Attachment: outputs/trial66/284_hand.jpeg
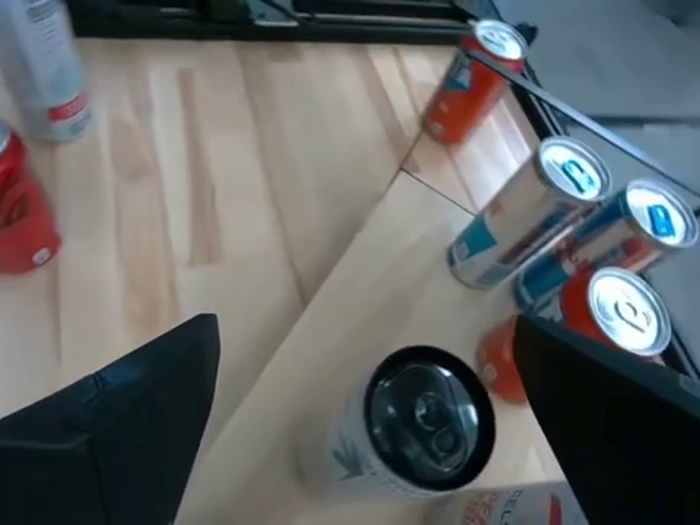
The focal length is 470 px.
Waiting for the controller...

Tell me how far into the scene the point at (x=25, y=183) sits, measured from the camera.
approx. 291mm

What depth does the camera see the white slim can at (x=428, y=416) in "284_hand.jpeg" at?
approx. 183mm

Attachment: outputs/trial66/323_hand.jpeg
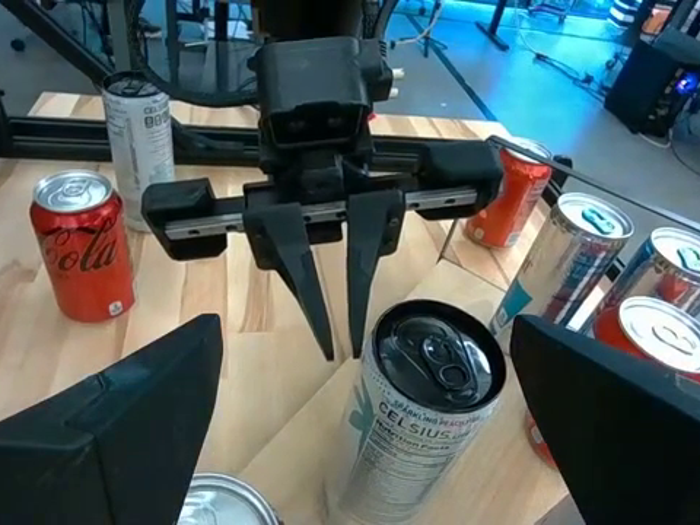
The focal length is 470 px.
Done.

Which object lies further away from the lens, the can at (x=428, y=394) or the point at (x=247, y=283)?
the point at (x=247, y=283)

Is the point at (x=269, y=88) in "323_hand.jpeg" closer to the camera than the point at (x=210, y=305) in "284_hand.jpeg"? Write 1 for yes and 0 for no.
1

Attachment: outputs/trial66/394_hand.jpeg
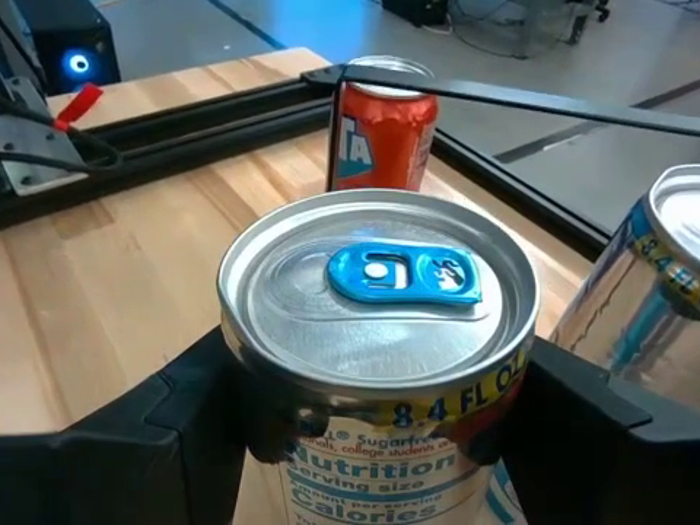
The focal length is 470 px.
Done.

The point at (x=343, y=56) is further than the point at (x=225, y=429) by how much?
approx. 2552mm

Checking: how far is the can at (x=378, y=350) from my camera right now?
approx. 72mm

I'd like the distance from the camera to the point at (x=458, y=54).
approx. 2775mm

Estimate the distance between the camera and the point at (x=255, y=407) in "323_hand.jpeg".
approx. 375mm

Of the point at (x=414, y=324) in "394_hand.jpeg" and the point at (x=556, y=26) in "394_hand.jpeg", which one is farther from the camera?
the point at (x=556, y=26) in "394_hand.jpeg"

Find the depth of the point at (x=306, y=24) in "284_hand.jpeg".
approx. 552mm

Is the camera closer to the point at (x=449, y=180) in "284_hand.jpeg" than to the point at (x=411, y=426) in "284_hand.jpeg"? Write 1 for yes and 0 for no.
0

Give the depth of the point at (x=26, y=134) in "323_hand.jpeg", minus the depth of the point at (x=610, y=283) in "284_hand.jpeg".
302mm

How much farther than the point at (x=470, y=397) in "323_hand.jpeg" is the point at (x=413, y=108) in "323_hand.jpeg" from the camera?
approx. 2704mm

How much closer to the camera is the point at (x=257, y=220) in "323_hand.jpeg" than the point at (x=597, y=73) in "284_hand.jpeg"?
1986mm

